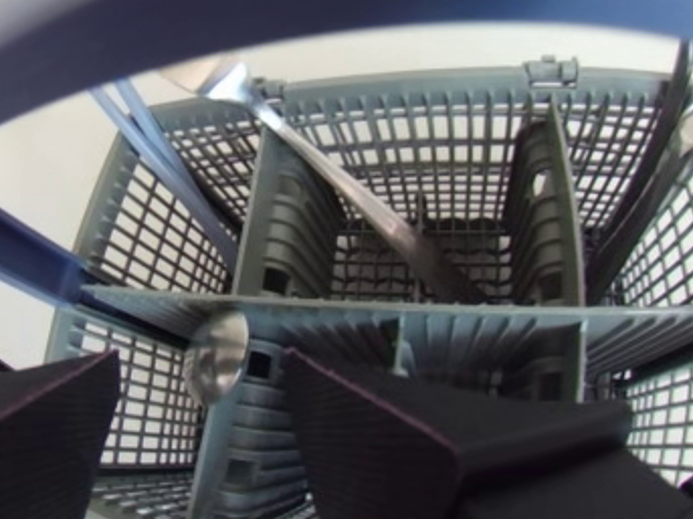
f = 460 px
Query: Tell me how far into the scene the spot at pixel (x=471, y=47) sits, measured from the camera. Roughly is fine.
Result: The camera is 0.28 m from the spot at pixel (x=471, y=47).
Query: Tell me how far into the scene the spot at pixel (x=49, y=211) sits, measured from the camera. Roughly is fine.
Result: The camera is 0.32 m from the spot at pixel (x=49, y=211).
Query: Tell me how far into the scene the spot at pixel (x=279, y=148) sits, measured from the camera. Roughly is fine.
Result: The camera is 0.15 m from the spot at pixel (x=279, y=148).
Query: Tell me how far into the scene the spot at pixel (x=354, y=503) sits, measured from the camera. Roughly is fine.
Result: The camera is 0.08 m from the spot at pixel (x=354, y=503).
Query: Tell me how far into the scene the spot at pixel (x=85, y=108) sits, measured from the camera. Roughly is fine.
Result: The camera is 0.35 m from the spot at pixel (x=85, y=108).
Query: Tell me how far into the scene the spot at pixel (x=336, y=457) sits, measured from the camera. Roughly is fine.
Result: The camera is 0.09 m from the spot at pixel (x=336, y=457).
